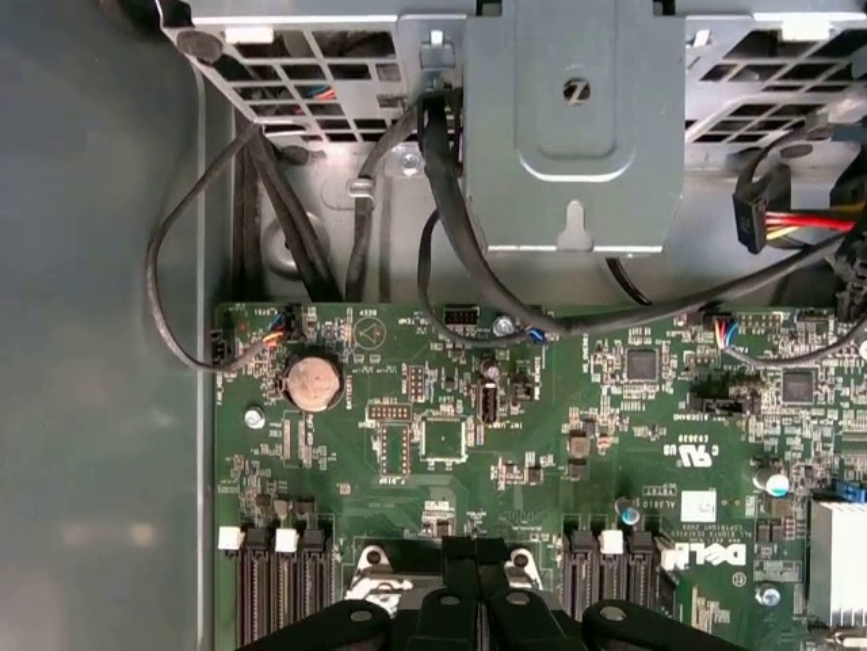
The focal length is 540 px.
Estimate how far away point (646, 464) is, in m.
0.20
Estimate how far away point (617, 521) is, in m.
0.20
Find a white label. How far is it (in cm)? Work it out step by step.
Pixel: (696, 502)
Opposite edges: (682, 506), (715, 506)
Size in pixels = 715 - 682 = 33 px
Physical size ≈ 1.3 cm
Distance = focal length * physical size / size in pixels = 540 * 1.3 / 33 = 21.3 cm
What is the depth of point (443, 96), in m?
0.14
